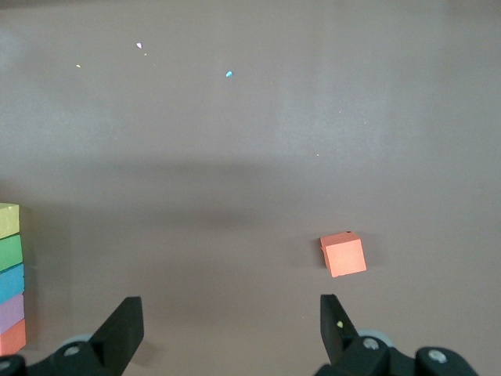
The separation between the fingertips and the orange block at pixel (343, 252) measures 405 millimetres.
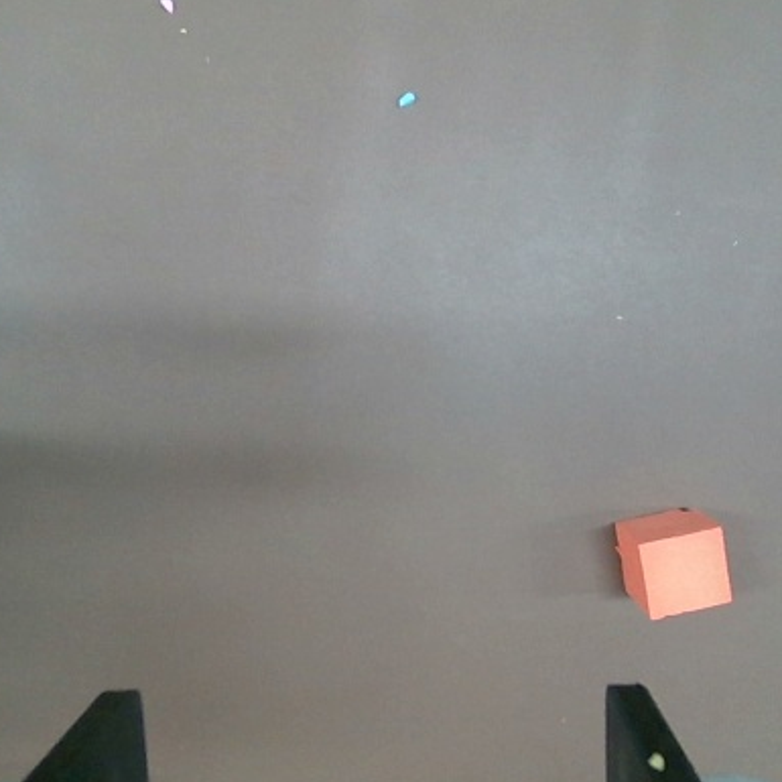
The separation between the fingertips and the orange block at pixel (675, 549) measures 438 millimetres.
